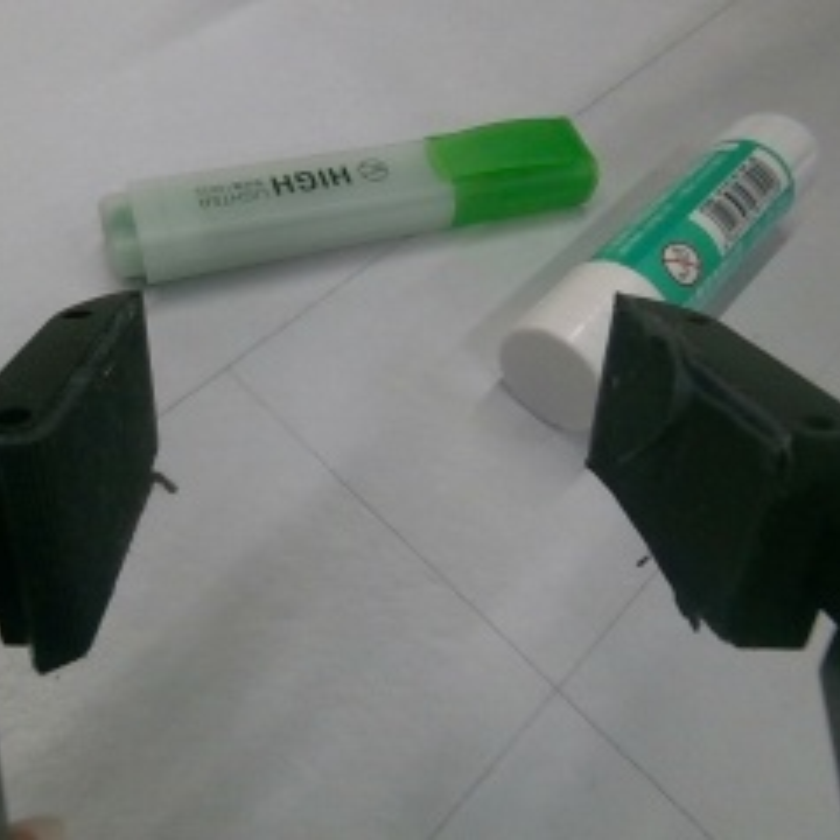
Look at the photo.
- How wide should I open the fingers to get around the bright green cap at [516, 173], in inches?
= 0.9
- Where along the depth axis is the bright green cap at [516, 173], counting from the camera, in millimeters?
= 183
